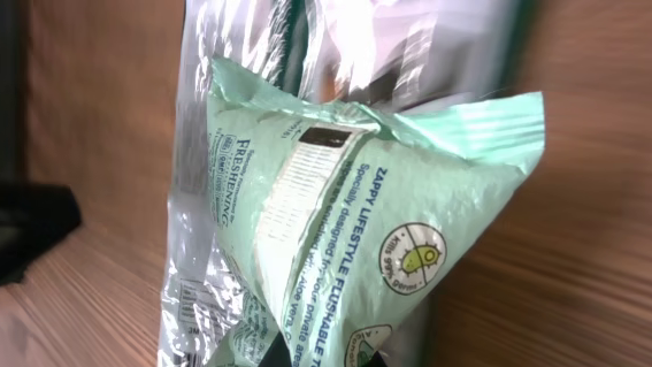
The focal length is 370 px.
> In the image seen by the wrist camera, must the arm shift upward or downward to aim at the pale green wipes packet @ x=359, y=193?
Up.
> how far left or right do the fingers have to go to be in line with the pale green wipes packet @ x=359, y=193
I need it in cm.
Right: 0.7 centimetres.
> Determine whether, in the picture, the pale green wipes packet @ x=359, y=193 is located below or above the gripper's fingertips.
Above.
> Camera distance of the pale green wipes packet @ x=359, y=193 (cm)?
Around 7.1 centimetres.
